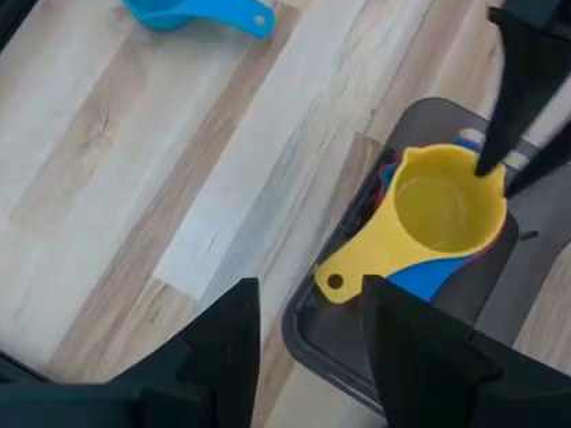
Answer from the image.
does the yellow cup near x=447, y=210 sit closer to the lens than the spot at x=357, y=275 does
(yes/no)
No.
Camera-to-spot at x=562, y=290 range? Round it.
Roughly 36 centimeters.
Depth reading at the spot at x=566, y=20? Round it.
Roughly 19 centimeters.
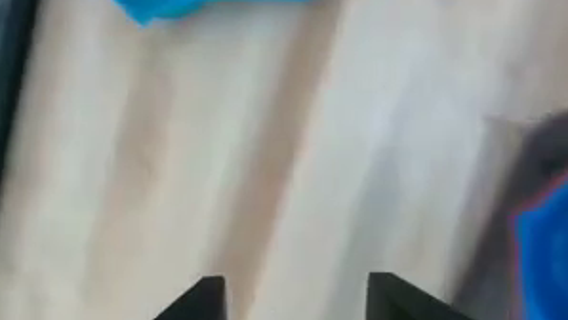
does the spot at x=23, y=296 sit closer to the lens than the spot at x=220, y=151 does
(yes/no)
No.
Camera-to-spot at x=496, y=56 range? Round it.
Roughly 32 centimeters.
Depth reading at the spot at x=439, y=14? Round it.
Roughly 33 centimeters.
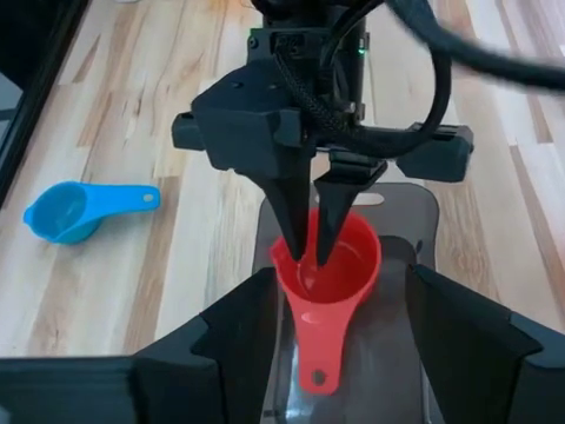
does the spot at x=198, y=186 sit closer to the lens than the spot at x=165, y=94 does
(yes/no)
Yes.
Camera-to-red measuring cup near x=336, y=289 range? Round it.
Roughly 32 centimeters.
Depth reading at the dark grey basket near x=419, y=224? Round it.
Roughly 36 centimeters.
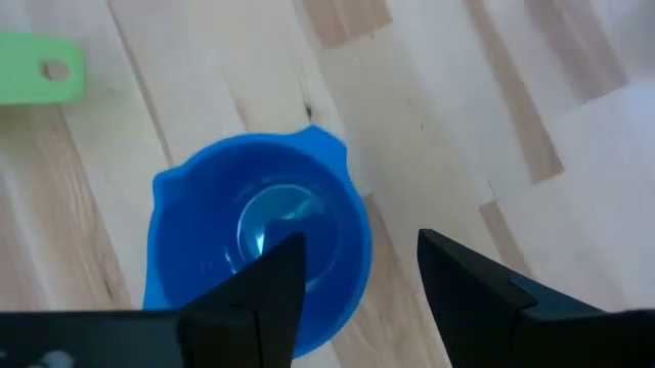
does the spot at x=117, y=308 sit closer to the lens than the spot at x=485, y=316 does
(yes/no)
No.
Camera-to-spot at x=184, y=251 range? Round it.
Roughly 13 centimeters.
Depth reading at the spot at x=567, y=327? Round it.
Roughly 5 centimeters.
